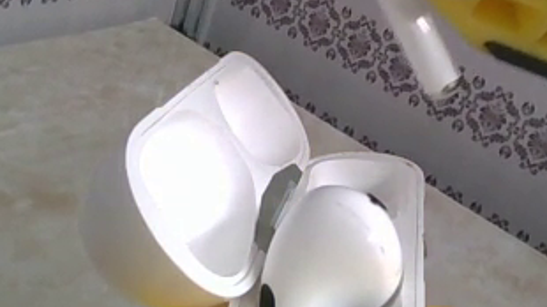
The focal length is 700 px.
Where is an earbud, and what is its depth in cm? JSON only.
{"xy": [334, 260], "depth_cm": 7.1}
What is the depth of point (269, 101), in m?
0.111
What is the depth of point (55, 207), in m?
0.516
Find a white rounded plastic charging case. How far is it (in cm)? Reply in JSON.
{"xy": [173, 209], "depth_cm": 7.5}
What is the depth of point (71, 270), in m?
0.468
